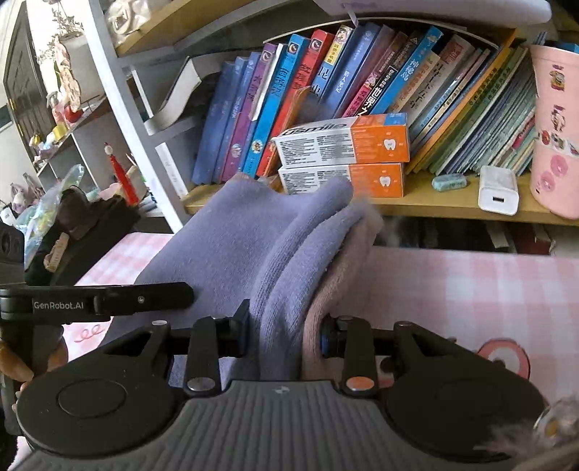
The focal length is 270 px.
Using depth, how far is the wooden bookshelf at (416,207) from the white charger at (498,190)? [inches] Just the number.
3.5
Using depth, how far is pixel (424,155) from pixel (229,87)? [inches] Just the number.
10.8
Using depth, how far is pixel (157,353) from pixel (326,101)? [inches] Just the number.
12.4
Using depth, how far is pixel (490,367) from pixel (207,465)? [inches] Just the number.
2.8
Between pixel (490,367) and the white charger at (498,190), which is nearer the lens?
pixel (490,367)
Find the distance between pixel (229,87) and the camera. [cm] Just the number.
33.6
